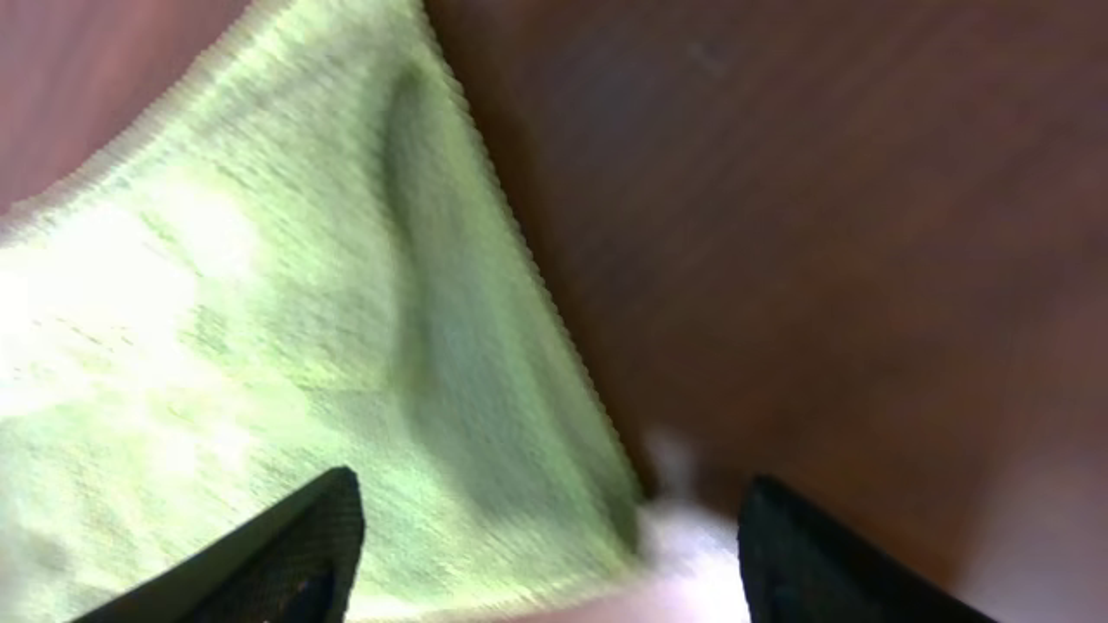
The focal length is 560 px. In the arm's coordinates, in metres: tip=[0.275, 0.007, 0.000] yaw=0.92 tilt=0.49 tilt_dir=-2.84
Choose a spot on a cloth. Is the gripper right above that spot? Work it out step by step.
Cloth: pixel (279, 317)
Going straight down, the gripper lands at: (576, 482)
Gap right in the picture ≈ -0.073 m
Gap up in the picture ≈ 0.028 m
Picture right, in the arm's axes = (cos(yaw), sin(yaw)) = (cos(0.92), sin(0.92)) = (0.606, 0.796)
Picture up, in the arm's axes = (-sin(yaw), cos(yaw)) = (-0.796, 0.606)
Move = gap right * picture right + gap up * picture up = -0.073 * (0.606, 0.796) + 0.028 * (-0.796, 0.606) = (-0.067, -0.041) m
Goal = tip + move = (0.275, 0.007) + (-0.067, -0.041) = (0.208, -0.034) m
Distance to move = sqrt((-0.067)^2 + (-0.041)^2) = 0.079 m
Lined up (within 0.02 m)? 0.079 >= 0.02, so no
